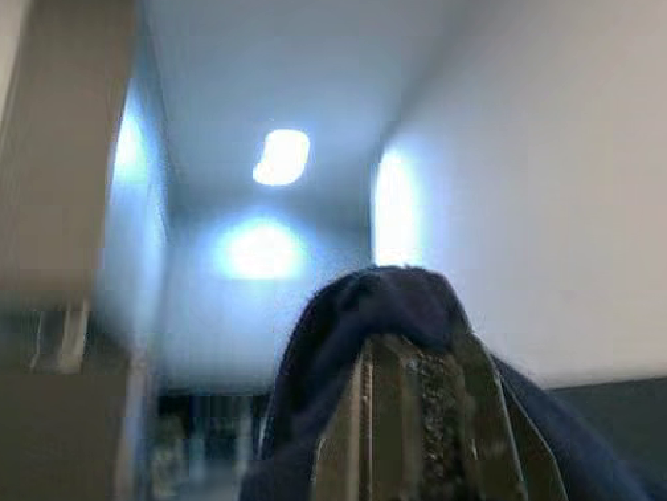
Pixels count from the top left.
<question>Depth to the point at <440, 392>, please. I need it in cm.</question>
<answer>8.0</answer>
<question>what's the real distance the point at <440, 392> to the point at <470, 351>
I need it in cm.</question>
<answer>1.2</answer>
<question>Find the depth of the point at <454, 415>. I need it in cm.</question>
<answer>7.6</answer>
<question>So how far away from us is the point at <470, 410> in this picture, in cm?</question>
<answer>7.6</answer>
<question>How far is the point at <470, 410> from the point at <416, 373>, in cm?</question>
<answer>1.0</answer>
